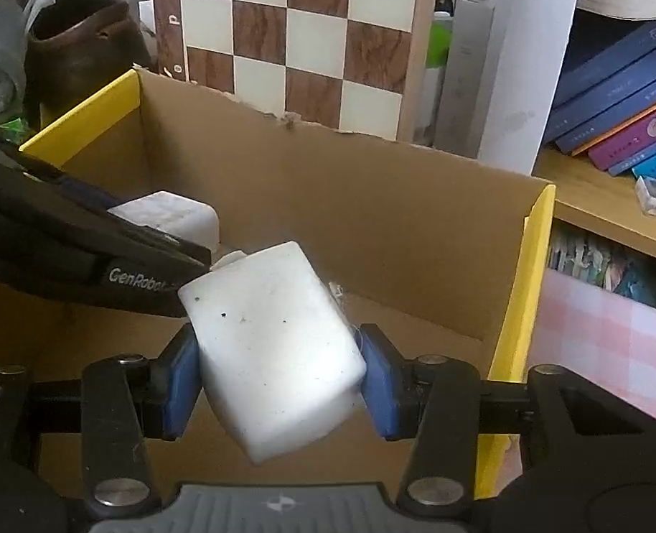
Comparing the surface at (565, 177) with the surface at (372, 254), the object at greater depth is the surface at (565, 177).
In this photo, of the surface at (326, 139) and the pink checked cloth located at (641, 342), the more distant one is the pink checked cloth located at (641, 342).
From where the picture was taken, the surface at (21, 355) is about 26.9 cm away.
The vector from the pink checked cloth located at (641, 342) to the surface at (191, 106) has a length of 32.9 cm.
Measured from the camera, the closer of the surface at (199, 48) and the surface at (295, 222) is the surface at (199, 48).
